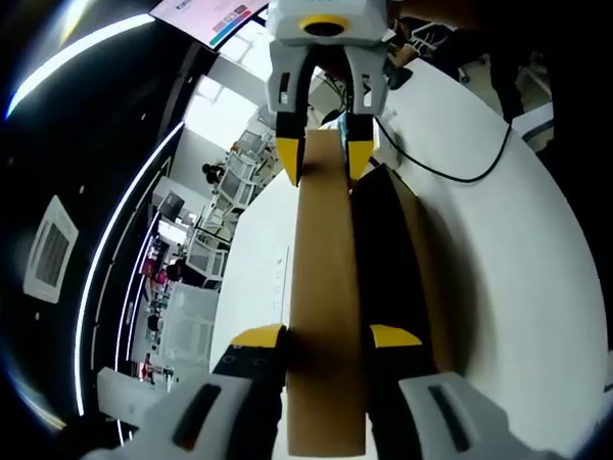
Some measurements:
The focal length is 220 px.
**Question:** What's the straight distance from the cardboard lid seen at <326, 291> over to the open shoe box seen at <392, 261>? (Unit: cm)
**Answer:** 7.5

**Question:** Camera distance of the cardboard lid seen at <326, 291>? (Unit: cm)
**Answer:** 11.9

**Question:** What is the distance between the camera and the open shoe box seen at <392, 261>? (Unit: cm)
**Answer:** 16.4

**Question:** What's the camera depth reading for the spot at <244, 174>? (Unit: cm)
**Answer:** 356.8

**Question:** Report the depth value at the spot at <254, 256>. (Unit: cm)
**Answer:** 76.1

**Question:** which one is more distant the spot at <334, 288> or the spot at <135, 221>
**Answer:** spot at <135, 221>

